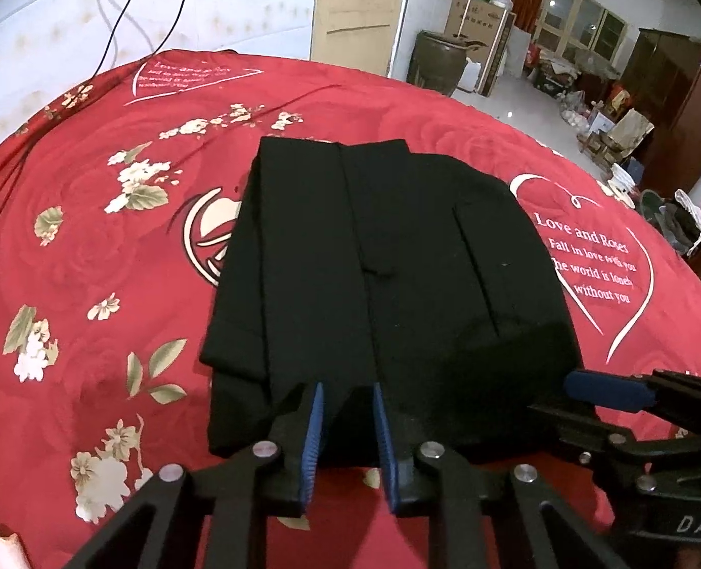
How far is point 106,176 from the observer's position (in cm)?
20.8

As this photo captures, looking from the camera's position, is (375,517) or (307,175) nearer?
(375,517)

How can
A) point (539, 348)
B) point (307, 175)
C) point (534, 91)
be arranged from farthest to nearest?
point (534, 91)
point (307, 175)
point (539, 348)

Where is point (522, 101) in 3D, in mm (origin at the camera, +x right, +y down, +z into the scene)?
(1773, -1942, 2457)

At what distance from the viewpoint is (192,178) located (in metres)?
0.21

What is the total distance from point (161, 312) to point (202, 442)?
3.00 inches

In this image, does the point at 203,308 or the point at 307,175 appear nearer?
the point at 203,308

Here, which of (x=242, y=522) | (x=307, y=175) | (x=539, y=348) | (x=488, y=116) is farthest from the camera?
(x=488, y=116)

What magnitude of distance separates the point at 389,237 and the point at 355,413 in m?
0.10

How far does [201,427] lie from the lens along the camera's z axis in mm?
123

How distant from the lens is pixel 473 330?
0.14m

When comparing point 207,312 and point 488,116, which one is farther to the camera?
point 488,116

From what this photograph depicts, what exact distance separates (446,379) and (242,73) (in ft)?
1.53

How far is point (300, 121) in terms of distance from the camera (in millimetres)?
274

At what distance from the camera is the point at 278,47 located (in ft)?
2.11

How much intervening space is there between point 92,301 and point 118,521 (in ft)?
0.53

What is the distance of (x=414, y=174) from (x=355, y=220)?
69 mm

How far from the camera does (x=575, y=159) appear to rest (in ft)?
6.20

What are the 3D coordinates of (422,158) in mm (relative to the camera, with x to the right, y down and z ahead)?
(54, -95, 217)

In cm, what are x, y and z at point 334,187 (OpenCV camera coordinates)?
(-0.9, -5.8, 17.8)

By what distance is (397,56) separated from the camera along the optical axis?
55.15 inches

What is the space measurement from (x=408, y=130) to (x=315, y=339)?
252mm

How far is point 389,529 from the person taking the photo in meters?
0.11
